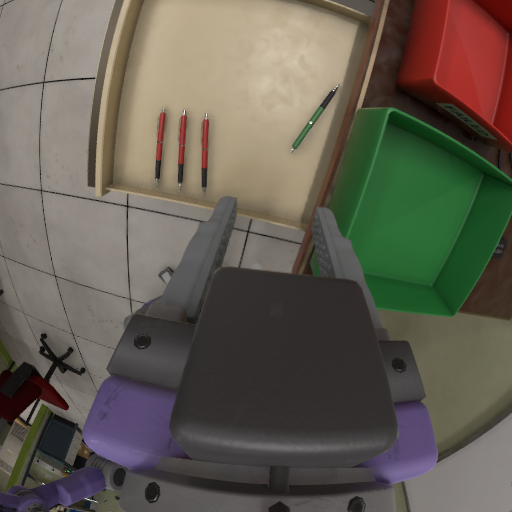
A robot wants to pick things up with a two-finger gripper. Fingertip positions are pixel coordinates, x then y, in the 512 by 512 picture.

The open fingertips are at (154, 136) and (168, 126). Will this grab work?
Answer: No

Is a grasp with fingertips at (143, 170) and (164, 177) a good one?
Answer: No

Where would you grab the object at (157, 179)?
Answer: [[145, 154], [171, 161]]

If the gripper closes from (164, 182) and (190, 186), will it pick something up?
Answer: No

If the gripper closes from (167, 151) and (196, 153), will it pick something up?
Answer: Yes

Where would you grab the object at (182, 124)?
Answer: [[172, 151], [191, 151]]

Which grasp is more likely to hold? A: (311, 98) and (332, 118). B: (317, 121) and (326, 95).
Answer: A

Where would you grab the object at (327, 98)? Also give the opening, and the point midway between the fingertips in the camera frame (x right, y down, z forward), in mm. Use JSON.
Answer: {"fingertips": [[301, 109], [326, 127]], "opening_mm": 49, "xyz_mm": [91, -216, 358]}

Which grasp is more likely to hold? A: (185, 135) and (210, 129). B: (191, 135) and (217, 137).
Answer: B

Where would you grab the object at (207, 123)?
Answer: [[196, 143], [215, 147]]

